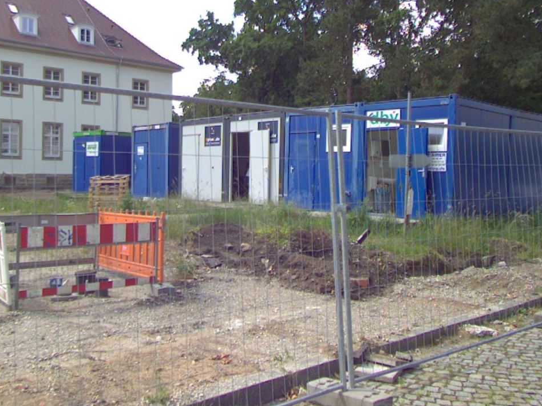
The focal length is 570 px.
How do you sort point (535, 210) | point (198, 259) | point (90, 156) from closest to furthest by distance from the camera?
point (198, 259) < point (535, 210) < point (90, 156)

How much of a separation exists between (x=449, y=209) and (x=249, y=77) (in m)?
58.1

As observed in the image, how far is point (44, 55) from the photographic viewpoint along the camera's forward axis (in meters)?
36.9

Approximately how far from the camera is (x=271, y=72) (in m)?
64.6

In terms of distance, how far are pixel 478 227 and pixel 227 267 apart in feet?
18.5

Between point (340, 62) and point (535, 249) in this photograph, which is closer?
point (535, 249)

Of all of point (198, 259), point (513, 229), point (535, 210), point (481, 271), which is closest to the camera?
point (481, 271)

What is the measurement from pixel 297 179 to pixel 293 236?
17.6ft

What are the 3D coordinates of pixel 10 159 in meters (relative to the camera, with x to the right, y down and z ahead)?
(-17.24, -2.72, 35.55)

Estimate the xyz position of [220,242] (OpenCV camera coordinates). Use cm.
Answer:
(-100, 75, 1117)

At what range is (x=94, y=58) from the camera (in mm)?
39500

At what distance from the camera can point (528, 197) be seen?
1584 cm

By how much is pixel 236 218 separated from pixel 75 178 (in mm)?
15428

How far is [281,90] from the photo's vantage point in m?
65.4

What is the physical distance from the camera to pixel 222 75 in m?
67.7

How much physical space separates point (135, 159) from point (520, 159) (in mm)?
13190

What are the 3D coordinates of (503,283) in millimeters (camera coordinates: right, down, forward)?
(3252, 1083, 8700)

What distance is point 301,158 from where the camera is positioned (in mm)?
15791

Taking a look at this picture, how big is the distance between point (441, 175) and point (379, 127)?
75.3 inches

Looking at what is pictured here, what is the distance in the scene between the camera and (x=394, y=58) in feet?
115

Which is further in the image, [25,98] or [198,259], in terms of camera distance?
[25,98]

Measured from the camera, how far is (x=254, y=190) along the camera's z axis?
1687 cm

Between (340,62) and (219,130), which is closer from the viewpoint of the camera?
(219,130)
